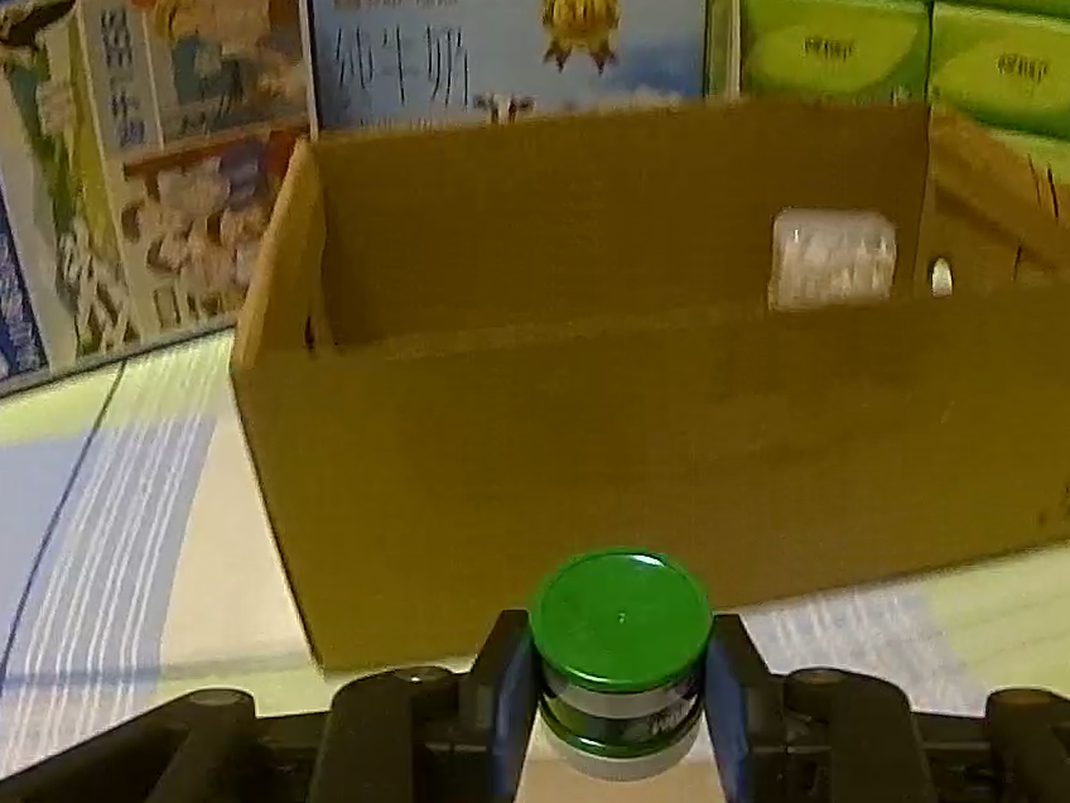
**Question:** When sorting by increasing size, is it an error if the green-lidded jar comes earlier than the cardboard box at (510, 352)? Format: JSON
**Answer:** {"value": "no"}

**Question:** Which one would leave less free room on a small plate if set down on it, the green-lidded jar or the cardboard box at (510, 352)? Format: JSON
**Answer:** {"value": "the cardboard box"}

